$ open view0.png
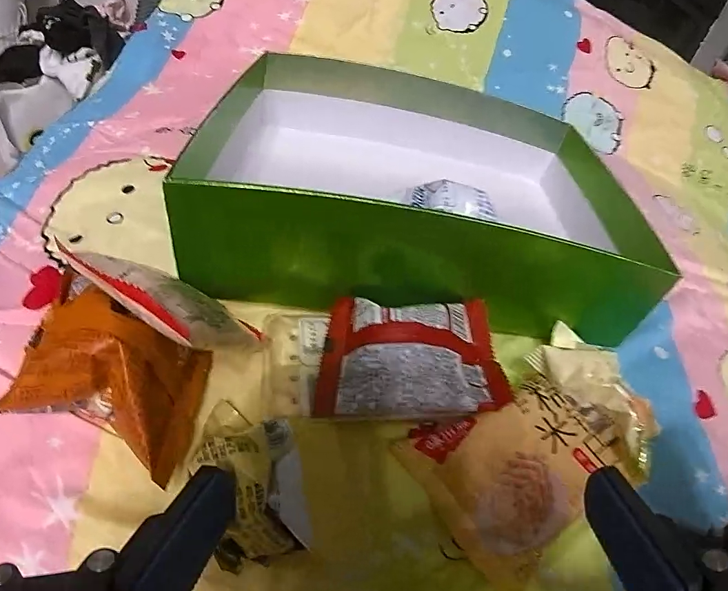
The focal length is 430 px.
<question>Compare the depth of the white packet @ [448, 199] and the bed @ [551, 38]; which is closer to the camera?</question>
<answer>the white packet</answer>
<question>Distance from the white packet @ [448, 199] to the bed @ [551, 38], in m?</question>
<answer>0.45 meters</answer>
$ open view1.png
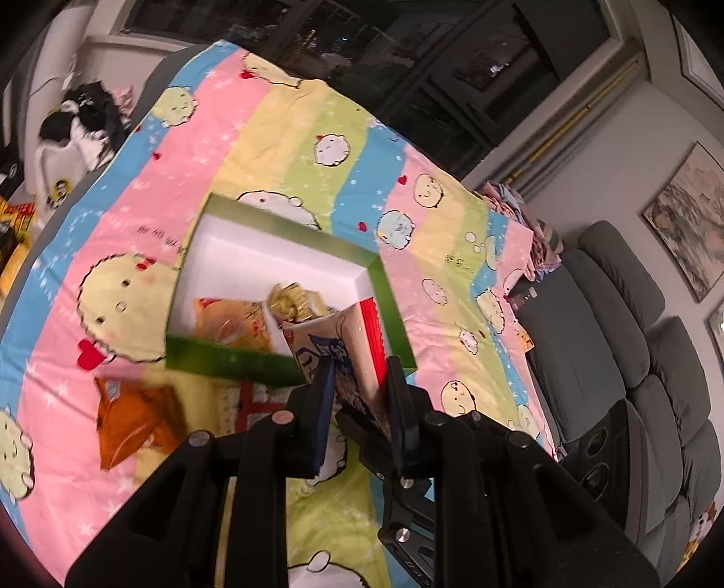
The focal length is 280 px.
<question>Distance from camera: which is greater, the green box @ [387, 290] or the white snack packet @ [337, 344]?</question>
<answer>the green box</answer>
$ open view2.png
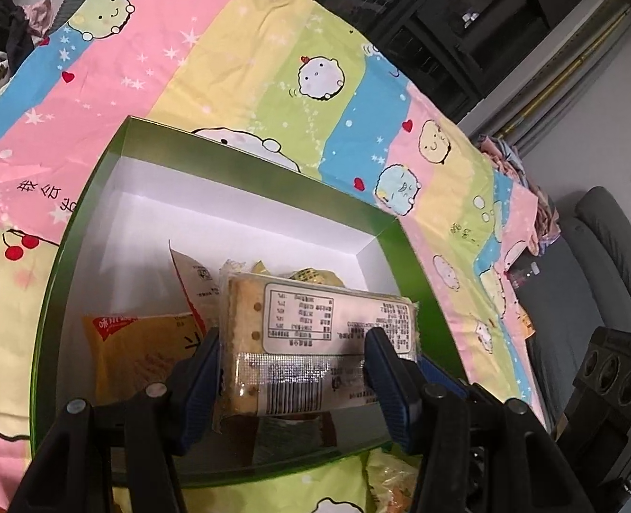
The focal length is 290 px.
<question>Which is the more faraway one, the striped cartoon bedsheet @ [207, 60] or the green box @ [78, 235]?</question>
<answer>the striped cartoon bedsheet</answer>
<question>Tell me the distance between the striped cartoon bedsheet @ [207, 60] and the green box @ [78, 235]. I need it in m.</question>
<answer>0.30 meters</answer>
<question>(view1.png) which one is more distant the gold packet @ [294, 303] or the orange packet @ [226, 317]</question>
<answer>the gold packet</answer>
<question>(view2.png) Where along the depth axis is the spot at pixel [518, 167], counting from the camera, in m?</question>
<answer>0.71 meters</answer>
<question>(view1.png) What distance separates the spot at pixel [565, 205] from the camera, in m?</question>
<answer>1.21 meters</answer>
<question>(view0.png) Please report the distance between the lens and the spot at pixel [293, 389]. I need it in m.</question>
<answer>0.17 meters</answer>
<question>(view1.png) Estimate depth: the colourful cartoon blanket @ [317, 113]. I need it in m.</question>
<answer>0.46 meters</answer>
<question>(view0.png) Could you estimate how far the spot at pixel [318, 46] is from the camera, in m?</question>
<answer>0.44 meters</answer>
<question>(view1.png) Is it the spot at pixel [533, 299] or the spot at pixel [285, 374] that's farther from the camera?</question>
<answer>the spot at pixel [533, 299]</answer>
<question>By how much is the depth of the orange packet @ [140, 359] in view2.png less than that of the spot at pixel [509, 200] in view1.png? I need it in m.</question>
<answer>0.76 meters</answer>
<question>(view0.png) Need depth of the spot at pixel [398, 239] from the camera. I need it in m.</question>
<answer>0.18 meters</answer>
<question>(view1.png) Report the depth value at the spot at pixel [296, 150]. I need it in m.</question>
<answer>0.47 meters</answer>
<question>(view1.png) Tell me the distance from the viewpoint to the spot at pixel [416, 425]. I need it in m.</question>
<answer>0.08 meters</answer>
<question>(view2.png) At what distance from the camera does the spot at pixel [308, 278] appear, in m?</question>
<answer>0.19 meters</answer>
